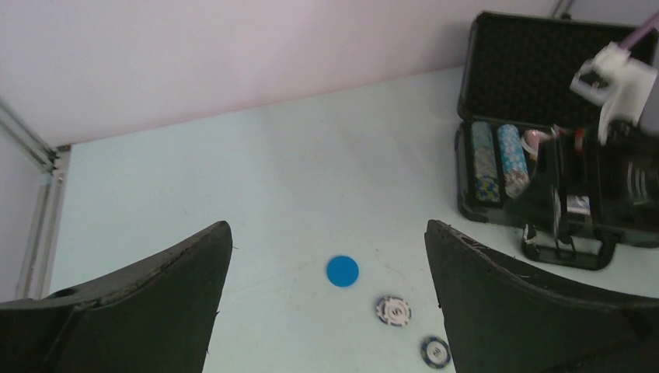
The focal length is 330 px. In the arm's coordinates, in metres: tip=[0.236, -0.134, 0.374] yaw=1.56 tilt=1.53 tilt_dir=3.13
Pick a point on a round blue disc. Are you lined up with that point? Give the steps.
Round blue disc: pixel (343, 270)
Going straight down, the gripper lands at: (324, 368)
Gap right in the picture ≈ 0.029 m
Gap up in the picture ≈ 0.136 m
Picture right, in the arm's axes = (cos(yaw), sin(yaw)) = (cos(1.56), sin(1.56)) = (0.011, 1.000)
Picture up, in the arm's axes = (-sin(yaw), cos(yaw)) = (-1.000, 0.011)
Move = gap right × picture right + gap up × picture up = 0.029 × (0.011, 1.000) + 0.136 × (-1.000, 0.011) = (-0.136, 0.030) m
Target = tip + move = (0.236, -0.134) + (-0.136, 0.030) = (0.100, -0.104) m
Length of the move = √((-0.136)² + 0.030²) = 0.139 m
Lined up (within 0.02 m)? 0.139 ≥ 0.02, so no
